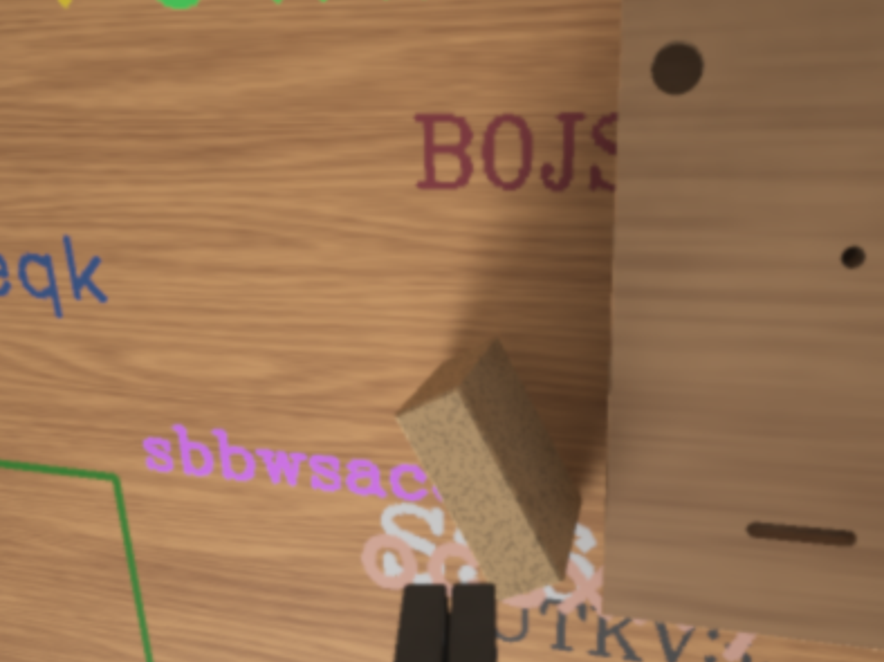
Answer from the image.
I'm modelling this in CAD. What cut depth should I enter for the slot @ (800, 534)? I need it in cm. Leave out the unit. 0.4
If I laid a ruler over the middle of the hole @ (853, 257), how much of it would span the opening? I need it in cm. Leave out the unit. 0.5
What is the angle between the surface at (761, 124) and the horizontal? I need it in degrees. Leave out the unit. 0
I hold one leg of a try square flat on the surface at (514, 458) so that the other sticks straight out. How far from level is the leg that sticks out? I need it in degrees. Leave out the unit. 0
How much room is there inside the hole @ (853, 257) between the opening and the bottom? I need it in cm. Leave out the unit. 0.8
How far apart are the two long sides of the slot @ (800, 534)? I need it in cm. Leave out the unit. 0.4
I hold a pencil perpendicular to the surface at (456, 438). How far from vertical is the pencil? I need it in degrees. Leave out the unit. 0
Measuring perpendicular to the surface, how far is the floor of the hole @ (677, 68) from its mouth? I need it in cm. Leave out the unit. 0.8
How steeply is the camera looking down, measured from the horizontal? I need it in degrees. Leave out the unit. 67
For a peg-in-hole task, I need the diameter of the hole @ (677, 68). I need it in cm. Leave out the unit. 1.0
